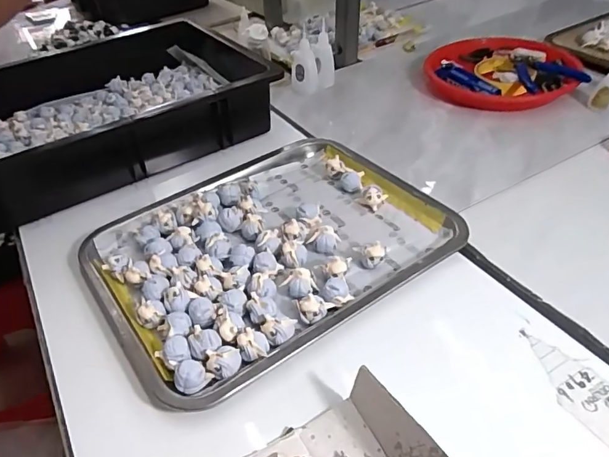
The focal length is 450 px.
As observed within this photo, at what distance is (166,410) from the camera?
13.01 inches

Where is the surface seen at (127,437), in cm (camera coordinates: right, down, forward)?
(-13.3, 15.7, 31.6)

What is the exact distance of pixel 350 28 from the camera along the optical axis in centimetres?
74.0

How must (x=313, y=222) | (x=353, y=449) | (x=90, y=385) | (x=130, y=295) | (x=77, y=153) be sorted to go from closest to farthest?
(x=353, y=449) < (x=90, y=385) < (x=130, y=295) < (x=313, y=222) < (x=77, y=153)

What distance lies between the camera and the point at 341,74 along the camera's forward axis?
781 mm

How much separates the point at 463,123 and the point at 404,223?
231mm

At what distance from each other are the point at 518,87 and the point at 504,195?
0.222 metres

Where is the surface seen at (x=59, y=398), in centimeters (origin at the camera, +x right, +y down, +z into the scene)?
(-20.1, 13.9, 34.2)

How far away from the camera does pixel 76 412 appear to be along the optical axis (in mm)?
331

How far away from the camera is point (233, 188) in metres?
0.511

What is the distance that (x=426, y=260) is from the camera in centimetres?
42.3

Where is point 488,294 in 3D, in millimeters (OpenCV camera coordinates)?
(157, 58, 405)

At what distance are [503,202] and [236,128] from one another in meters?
0.346

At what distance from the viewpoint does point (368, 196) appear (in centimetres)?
49.1

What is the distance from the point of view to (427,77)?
2.364 feet

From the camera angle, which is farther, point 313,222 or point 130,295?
point 313,222

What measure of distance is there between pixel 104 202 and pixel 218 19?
769 millimetres

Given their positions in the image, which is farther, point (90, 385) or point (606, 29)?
point (606, 29)

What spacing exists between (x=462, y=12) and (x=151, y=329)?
101.7 centimetres

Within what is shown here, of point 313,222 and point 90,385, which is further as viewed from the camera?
point 313,222

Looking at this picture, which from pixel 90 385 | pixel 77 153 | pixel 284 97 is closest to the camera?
pixel 90 385

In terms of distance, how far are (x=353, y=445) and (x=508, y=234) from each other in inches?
11.42

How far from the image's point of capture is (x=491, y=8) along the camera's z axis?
1.058 metres
